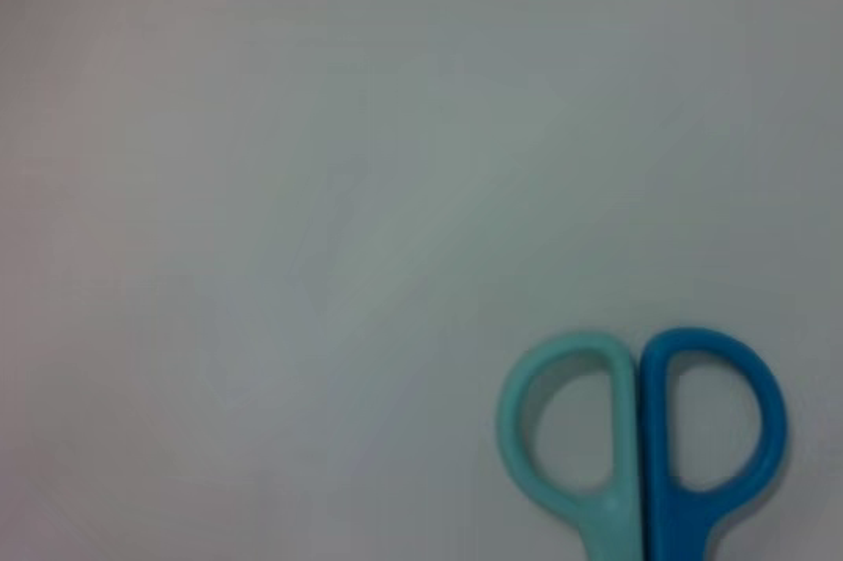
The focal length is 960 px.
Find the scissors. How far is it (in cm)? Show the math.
Pixel: (642, 525)
Endpoints: (511, 477), (773, 477)
Size in the image = 773 - 511 = 262 px
Real size ≈ 4.8 cm
Distance from the camera = focal length × real size / size in the image = 960 × 4.8 / 262 = 17.6 cm
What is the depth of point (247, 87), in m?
0.197
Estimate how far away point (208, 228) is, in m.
0.196
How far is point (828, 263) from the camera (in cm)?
18.6
